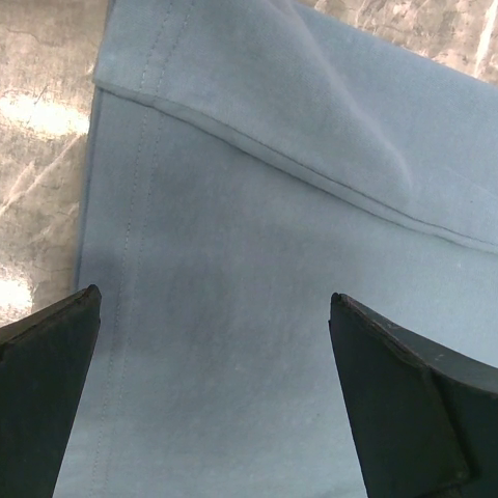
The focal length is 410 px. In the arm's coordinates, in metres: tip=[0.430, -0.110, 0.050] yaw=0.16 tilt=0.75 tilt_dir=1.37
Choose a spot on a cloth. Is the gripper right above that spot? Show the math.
Cloth: pixel (285, 160)
Spot straight below the gripper: (192, 277)
Gap right in the picture: about 0.042 m
Gap up in the picture: about 0.051 m
Picture right, in the arm's axes = (cos(yaw), sin(yaw)) = (cos(0.16), sin(0.16)) = (0.987, 0.159)
Picture up, in the arm's axes = (-sin(yaw), cos(yaw)) = (-0.159, 0.987)
Move = gap right * picture right + gap up * picture up = 0.042 * (0.987, 0.159) + 0.051 * (-0.159, 0.987) = (0.033, 0.057) m
Target = tip + move = (0.430, -0.110) + (0.033, 0.057) = (0.463, -0.053) m
Distance to move = sqrt(0.033^2 + 0.057^2) = 0.066 m
Lined up (within 0.02 m)? 0.066 >= 0.02, so no
